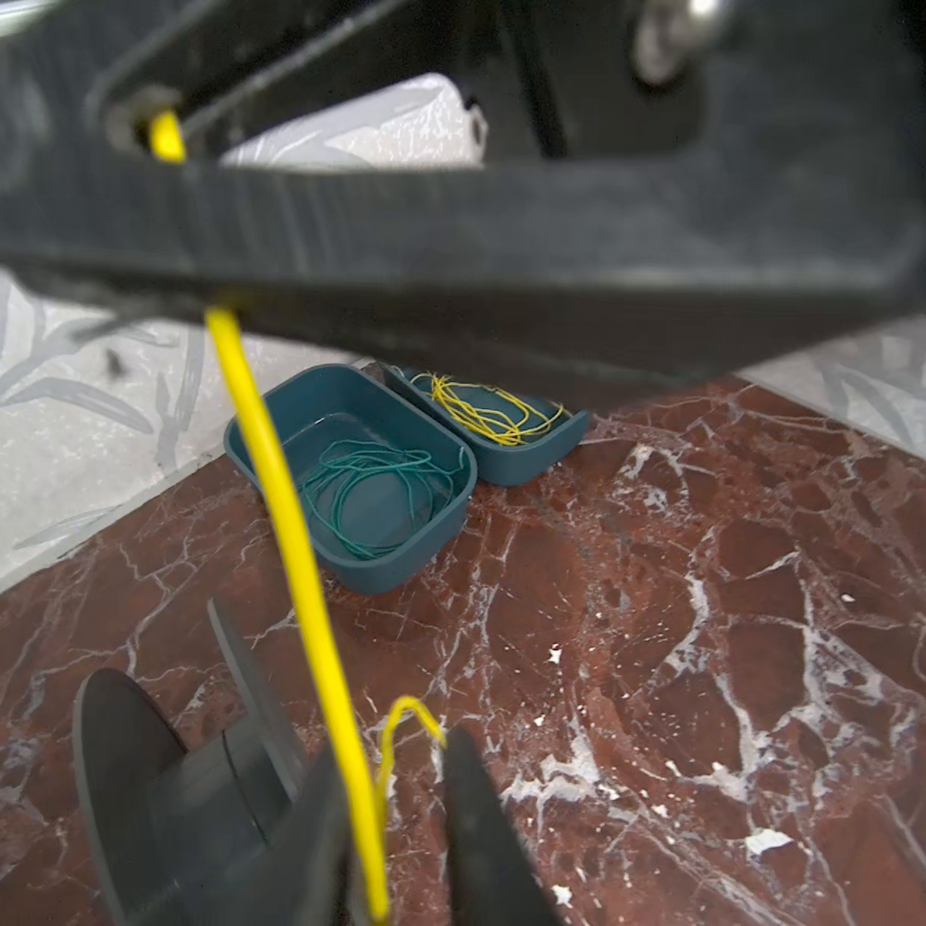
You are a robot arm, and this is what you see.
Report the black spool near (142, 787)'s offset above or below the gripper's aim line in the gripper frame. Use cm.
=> down 15.2 centimetres
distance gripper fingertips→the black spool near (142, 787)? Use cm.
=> 21.6 centimetres
